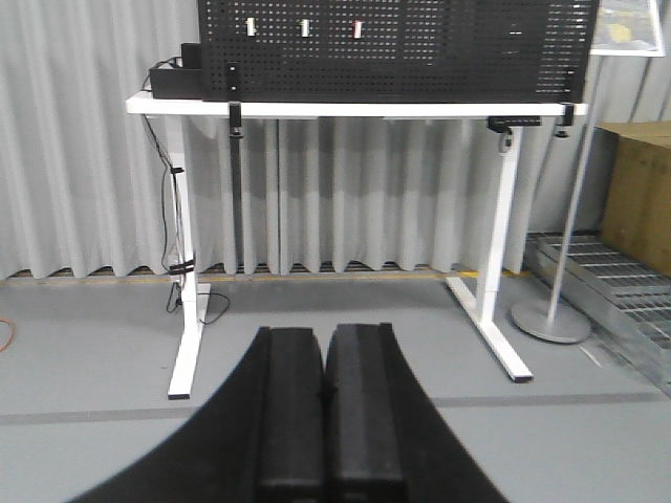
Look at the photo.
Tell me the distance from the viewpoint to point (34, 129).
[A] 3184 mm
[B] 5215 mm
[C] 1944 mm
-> [C]
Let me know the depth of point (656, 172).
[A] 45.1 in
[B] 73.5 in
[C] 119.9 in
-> [B]
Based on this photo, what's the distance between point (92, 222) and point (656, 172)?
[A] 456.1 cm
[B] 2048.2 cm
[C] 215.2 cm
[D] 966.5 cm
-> [C]
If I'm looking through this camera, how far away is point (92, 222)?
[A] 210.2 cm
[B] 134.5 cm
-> [A]
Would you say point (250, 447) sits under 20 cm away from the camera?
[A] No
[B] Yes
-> [B]
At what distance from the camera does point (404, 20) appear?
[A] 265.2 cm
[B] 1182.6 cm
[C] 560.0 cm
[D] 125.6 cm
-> [D]
